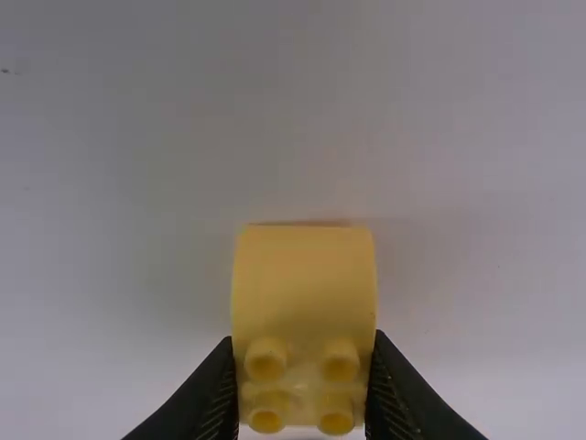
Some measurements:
Determine the vertical component, in the gripper camera image, of the yellow block at (304, 281)'s offset from the gripper's pointing line. Report lengths in mm. No need to be exact. Don't use digits. Answer: Up by twenty-six millimetres
